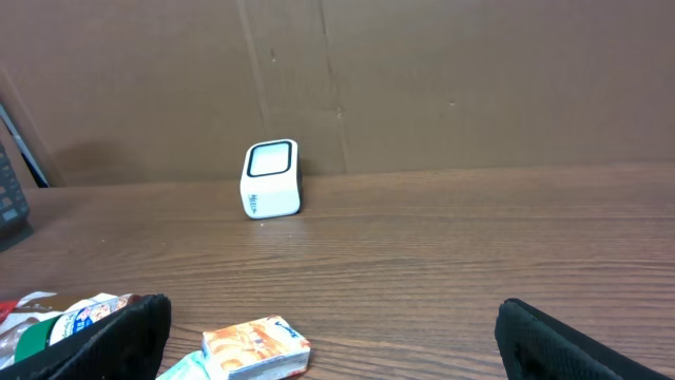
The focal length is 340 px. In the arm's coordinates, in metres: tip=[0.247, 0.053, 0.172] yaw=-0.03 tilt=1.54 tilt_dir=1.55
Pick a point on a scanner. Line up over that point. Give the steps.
Scanner: pixel (271, 176)
Where the gripper would land: below the image
Gap right in the image ≈ -0.119 m
Gap up in the image ≈ 0.405 m
Image right, in the arm's axes = (cos(yaw), sin(yaw)) = (cos(-0.03), sin(-0.03)) = (1.000, -0.030)
Image up, in the arm's axes = (-sin(yaw), cos(yaw)) = (0.030, 1.000)
Move = gap right × image right + gap up × image up = -0.119 × (1.000, -0.030) + 0.405 × (0.030, 1.000) = (-0.107, 0.409) m
Goal = tip + move = (0.247, 0.053) + (-0.107, 0.409) = (0.140, 0.462) m
Length of the move = √((-0.107)² + 0.409²) = 0.423 m
Lined up before moving (within 0.02 m)? 0.423 ≥ 0.02, so no
